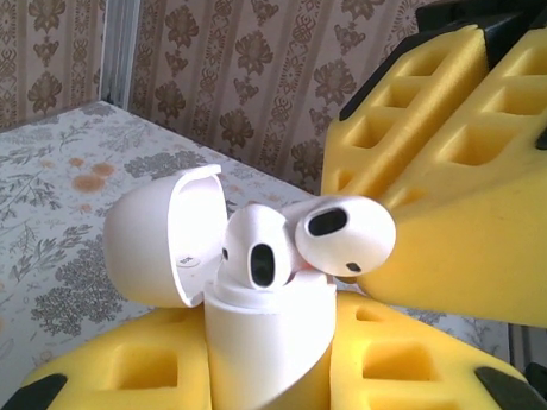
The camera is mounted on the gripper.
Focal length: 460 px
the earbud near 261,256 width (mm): 12
